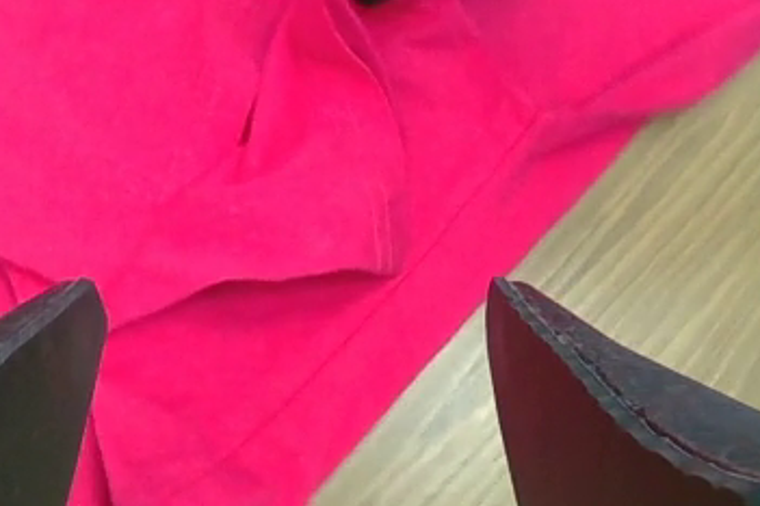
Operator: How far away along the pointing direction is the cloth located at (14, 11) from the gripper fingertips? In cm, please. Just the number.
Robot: 16.7
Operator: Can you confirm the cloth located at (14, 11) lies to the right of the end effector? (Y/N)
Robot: N
